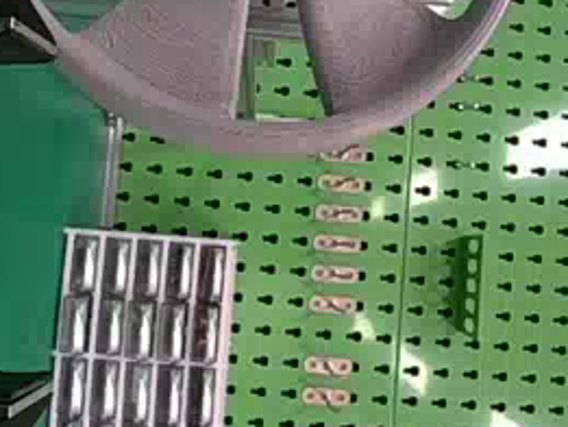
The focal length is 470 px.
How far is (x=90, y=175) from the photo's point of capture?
69.3 cm

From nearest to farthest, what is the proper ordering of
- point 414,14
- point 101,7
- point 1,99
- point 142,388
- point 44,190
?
point 414,14 < point 101,7 < point 1,99 < point 44,190 < point 142,388

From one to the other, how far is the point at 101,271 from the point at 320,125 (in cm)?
47.9

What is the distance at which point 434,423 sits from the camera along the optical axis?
0.776m

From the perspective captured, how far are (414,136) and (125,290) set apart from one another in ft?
1.730

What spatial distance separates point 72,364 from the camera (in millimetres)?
606

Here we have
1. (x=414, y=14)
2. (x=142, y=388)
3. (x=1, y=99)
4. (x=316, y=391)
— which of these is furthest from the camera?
(x=316, y=391)

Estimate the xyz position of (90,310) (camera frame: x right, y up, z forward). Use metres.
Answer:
(-0.258, -0.129, 0.617)

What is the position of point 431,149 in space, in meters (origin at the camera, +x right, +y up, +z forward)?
(0.252, 0.109, 0.806)

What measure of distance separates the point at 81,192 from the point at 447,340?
2.065ft

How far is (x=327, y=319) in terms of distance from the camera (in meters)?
0.777

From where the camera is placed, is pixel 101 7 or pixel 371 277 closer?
pixel 101 7

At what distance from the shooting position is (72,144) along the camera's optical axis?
62.6cm

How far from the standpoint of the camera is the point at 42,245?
55.9cm

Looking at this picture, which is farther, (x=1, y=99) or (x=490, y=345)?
(x=490, y=345)

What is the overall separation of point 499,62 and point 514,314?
43.6 centimetres

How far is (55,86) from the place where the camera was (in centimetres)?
55.9

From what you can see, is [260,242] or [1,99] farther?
[260,242]

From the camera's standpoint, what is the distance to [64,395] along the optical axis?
0.607 meters

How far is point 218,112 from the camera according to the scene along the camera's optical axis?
24.7cm

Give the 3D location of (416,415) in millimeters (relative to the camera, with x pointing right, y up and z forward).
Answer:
(219, -333, 775)

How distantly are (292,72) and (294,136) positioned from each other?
0.606 meters

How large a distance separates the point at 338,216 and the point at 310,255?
0.081 meters
